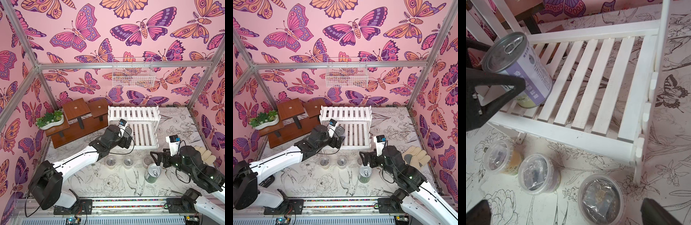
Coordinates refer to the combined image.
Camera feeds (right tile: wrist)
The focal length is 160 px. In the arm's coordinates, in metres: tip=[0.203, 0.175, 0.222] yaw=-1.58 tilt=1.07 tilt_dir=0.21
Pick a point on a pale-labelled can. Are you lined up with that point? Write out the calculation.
Pale-labelled can: pixel (526, 74)
Going straight down, the gripper lands at: (609, 220)
Error right in the image ≈ -0.069 m
Error up in the image ≈ 0.158 m
Image right, in the arm's axes = (cos(yaw), sin(yaw)) = (cos(-1.58), sin(-1.58)) = (-0.009, -1.000)
Image up, in the arm's axes = (-sin(yaw), cos(yaw)) = (1.000, -0.009)
Move = error right · image right + error up · image up = -0.069 · (-0.009, -1.000) + 0.158 · (1.000, -0.009) = (0.159, 0.068) m
New position = tip + move = (0.203, 0.175) + (0.159, 0.068) = (0.362, 0.243) m
Length of the move = √(0.159² + 0.068²) = 0.173 m
Lined up (within 0.02 m)? 0.173 ≥ 0.02, so no
